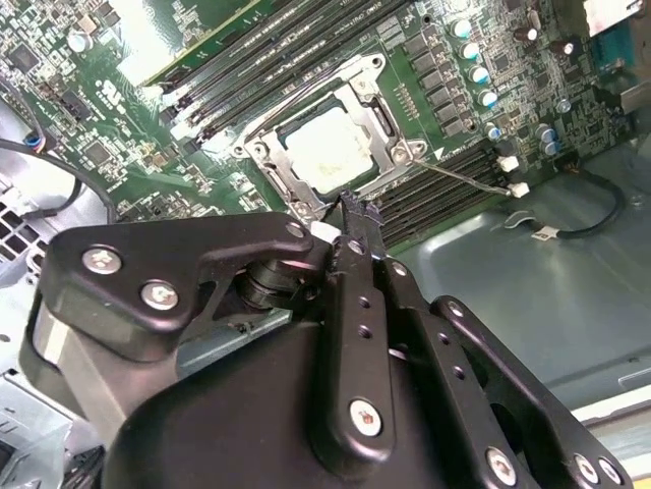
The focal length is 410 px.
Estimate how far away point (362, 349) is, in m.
0.077
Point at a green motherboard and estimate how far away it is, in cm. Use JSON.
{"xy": [188, 104], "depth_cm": 22.4}
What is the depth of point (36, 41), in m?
0.210
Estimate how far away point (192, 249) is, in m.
0.084
